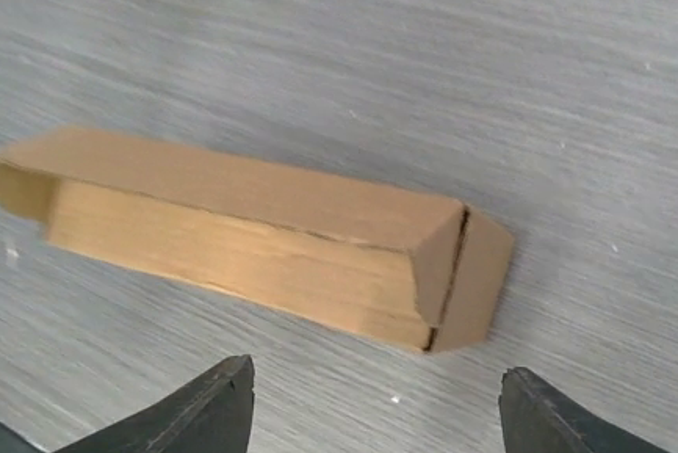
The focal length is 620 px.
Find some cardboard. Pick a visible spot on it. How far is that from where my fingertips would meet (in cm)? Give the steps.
Where the fingertips would meet: at (374, 377), depth ~ 14.9 cm
Cardboard: at (357, 284), depth ~ 21.2 cm
Ahead = object depth - fingertip depth = 21.2 - 14.9 = 6.3 cm
Right of the fingertips ~ -0.7 cm
Down from the fingertips ~ -2.5 cm
Distance = sqrt(ahead**2 + right**2 + down**2) = sqrt(6.3**2 + (-0.7)**2 + (-2.5)**2) = 6.8 cm
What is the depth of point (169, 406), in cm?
11.1
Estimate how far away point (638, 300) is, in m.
0.265
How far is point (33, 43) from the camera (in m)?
0.393
